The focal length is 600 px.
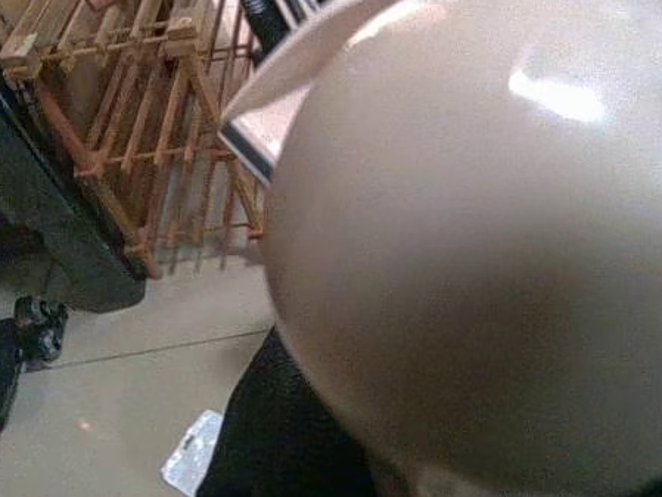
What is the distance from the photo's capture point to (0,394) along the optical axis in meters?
0.950

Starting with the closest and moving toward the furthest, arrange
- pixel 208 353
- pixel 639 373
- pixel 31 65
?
1. pixel 639 373
2. pixel 31 65
3. pixel 208 353

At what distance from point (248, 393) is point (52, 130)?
0.855m

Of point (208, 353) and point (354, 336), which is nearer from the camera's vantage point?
point (354, 336)

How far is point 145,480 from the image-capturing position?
87.6 cm

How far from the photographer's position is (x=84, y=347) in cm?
103.2

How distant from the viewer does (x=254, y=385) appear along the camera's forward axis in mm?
70

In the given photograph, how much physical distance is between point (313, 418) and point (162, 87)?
1.032 metres

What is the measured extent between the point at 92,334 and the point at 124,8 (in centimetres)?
53.2

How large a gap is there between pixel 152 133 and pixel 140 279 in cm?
25.8

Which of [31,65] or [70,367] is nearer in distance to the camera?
[31,65]

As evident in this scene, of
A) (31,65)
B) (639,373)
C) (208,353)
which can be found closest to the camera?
(639,373)

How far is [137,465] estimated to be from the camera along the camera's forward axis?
892 mm

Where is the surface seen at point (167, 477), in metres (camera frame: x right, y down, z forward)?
(-0.220, 0.311, 0.870)

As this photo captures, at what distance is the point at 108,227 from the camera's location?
3.184 ft

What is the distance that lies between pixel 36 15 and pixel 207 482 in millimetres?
903

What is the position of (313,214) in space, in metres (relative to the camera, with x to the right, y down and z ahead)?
(-0.001, -0.003, 0.052)

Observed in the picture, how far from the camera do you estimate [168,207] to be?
1168 mm

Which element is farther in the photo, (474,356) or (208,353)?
(208,353)

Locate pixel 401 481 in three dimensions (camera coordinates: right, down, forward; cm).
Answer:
(0.7, 2.4, 6.2)

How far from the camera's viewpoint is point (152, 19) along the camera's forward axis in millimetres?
779

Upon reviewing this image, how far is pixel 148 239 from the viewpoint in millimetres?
1051

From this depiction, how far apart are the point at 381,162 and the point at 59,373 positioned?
1.072 meters
